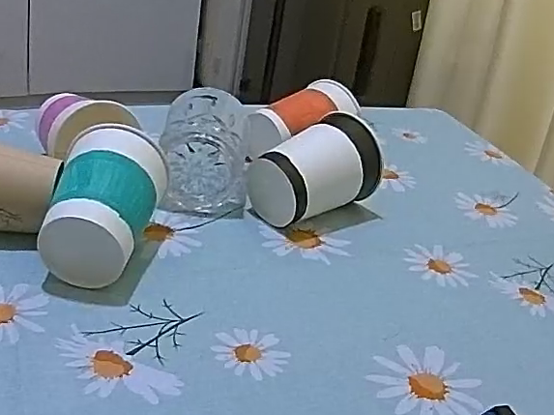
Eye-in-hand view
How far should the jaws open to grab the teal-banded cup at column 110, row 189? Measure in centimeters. 5.9 centimeters
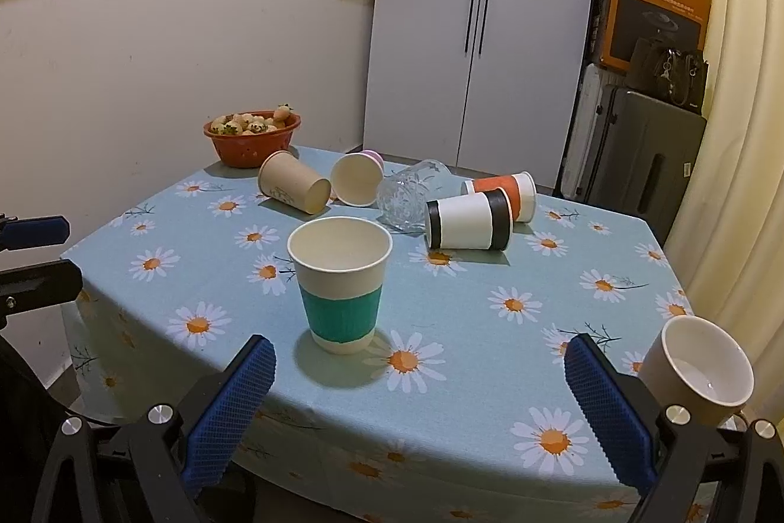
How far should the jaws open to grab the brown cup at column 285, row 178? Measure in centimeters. 5.7 centimeters
